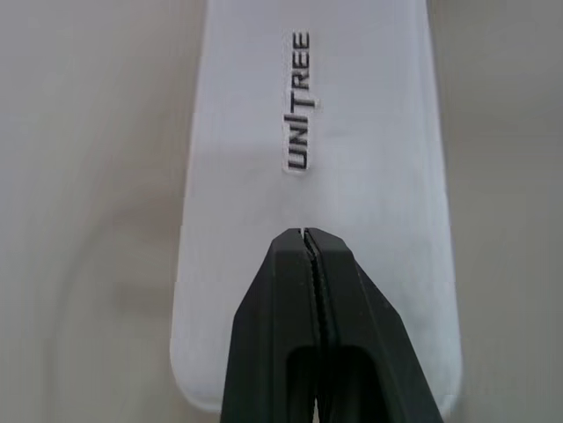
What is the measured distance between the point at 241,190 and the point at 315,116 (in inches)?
1.34

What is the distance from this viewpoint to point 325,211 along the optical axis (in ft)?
0.343

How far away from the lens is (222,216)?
111mm

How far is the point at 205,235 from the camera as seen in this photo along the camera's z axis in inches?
4.34

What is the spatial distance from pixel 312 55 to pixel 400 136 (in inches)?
1.62

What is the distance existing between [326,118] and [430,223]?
0.046 meters

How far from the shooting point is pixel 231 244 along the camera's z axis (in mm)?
108

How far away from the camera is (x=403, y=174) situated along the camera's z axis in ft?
0.355

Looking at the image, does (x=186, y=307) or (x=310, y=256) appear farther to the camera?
(x=186, y=307)

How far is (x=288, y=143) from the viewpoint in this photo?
11.1 centimetres

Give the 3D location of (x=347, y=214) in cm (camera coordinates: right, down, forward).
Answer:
(2.0, 0.1, 10.4)

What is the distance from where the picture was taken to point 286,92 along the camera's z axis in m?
0.116

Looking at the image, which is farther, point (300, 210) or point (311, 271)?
point (300, 210)

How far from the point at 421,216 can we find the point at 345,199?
0.93 inches

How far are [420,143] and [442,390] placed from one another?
0.071 metres

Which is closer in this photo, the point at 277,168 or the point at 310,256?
the point at 310,256

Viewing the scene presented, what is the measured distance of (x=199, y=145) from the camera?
120mm

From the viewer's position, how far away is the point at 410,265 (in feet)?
0.326

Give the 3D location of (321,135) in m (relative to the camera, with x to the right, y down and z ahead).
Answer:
(0.013, -0.025, 0.111)

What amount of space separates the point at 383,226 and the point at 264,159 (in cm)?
4.3

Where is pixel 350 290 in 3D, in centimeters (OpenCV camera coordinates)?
(1.3, 1.5, 6.7)
